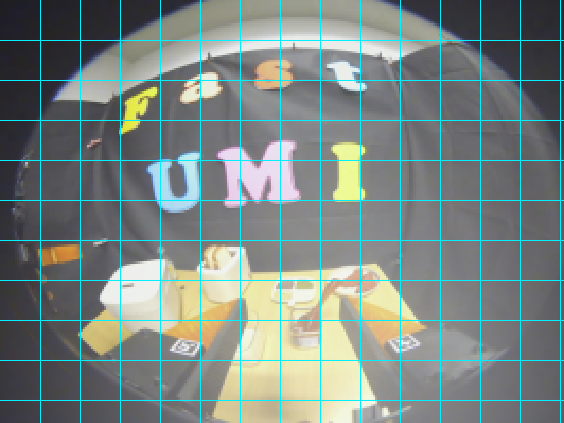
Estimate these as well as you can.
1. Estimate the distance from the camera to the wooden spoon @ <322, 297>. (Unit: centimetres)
Roughly 38.4 centimetres
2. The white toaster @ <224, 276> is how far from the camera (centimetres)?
Roughly 55.2 centimetres
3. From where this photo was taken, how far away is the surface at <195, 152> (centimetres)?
Roughly 76.8 centimetres
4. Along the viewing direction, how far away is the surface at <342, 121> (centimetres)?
Roughly 76.2 centimetres
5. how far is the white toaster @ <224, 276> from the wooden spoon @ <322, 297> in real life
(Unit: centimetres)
Roughly 32.9 centimetres
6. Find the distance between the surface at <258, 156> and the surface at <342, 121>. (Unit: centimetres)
Roughly 44.3 centimetres
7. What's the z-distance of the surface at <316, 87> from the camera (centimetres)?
Roughly 72.5 centimetres
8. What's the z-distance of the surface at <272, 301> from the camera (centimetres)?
Roughly 57.7 centimetres
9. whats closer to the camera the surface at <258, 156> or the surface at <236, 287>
The surface at <236, 287>
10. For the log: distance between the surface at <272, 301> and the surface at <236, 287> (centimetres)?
Roughly 14.1 centimetres
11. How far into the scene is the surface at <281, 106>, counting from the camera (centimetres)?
Roughly 74.2 centimetres
